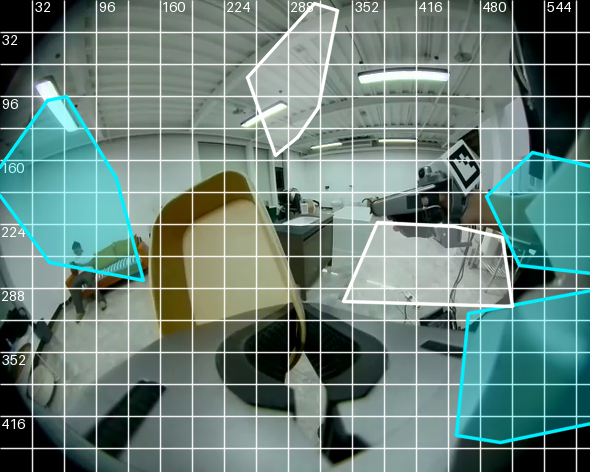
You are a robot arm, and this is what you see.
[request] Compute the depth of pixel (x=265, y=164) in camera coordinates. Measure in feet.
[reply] 15.3 feet
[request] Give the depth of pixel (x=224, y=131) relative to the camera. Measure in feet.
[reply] 9.8 feet
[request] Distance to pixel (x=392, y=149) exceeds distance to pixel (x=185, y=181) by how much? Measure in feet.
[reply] 4.4 feet
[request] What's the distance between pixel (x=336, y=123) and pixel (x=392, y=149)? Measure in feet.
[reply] 8.0 feet
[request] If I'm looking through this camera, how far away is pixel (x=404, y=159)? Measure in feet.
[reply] 12.9 feet
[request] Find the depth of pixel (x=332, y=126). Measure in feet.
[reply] 11.6 feet
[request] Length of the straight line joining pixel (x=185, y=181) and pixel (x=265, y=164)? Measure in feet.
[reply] 9.2 feet
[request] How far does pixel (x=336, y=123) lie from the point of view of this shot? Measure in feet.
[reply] 10.7 feet
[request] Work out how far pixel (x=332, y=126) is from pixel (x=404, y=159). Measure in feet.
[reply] 9.5 feet
